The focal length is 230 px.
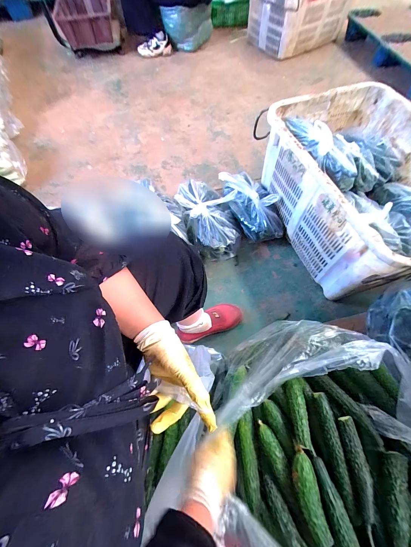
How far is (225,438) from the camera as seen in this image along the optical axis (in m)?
0.437

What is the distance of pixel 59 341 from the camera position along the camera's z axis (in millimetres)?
186

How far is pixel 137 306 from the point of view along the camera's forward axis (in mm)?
355

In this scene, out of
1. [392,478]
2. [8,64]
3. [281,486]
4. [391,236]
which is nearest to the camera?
[392,478]

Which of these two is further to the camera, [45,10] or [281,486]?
[45,10]

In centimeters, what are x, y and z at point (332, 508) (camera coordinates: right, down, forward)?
(22.8, 42.3, 41.3)

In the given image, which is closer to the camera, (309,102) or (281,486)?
(281,486)

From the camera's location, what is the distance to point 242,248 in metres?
0.949

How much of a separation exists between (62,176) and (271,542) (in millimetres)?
1499

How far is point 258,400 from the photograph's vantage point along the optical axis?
1.477 feet

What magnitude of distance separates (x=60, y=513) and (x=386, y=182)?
1.138m

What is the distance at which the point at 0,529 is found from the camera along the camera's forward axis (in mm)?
117

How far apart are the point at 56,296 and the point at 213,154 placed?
49.71 inches

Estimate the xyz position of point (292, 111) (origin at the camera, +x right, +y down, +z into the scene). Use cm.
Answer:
(31.8, -59.3, 83.9)

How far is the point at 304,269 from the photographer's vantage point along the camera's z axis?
0.903m

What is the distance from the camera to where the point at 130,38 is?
4.294ft

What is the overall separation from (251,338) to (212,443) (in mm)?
269

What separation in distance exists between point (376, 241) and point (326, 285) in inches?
11.27

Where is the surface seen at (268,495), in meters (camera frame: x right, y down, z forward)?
(0.131, 0.460, 0.475)

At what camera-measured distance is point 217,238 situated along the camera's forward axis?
33.69 inches

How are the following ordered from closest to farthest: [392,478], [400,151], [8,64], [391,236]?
[392,478] → [391,236] → [400,151] → [8,64]

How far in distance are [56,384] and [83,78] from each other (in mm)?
1782

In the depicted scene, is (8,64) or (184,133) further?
(8,64)
